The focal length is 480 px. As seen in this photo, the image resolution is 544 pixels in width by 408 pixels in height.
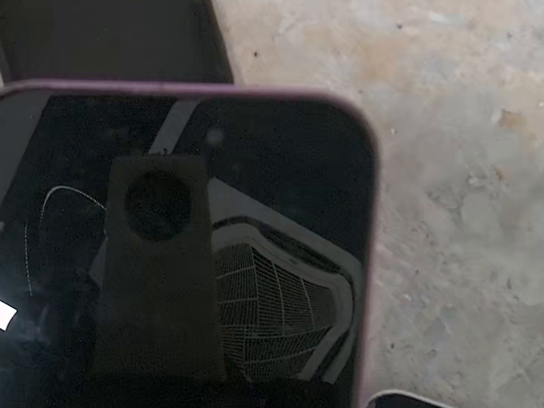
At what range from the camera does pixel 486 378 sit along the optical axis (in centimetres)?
18.7

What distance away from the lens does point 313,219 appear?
0.086 meters

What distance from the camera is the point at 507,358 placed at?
19.0 centimetres

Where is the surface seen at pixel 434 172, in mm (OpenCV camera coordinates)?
(53, -9, 192)

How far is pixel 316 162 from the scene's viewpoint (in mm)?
86

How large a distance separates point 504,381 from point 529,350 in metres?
0.013

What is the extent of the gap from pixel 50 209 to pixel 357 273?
0.175 feet

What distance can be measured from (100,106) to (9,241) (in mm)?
27

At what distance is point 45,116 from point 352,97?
129 millimetres

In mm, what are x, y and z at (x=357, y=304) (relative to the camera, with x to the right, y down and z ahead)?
(13, 16, 88)

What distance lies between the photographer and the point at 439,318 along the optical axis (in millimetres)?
186

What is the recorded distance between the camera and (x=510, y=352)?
19.1cm

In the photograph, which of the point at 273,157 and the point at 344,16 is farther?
the point at 344,16

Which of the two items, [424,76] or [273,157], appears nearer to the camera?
[273,157]

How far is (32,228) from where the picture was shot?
3.00 inches

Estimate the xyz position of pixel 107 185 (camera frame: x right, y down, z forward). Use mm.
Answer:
(-28, -3, 79)

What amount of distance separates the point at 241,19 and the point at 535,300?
0.137 meters

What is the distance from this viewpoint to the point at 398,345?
0.593ft

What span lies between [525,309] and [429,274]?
0.035 m

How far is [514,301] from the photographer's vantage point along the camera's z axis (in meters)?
0.193
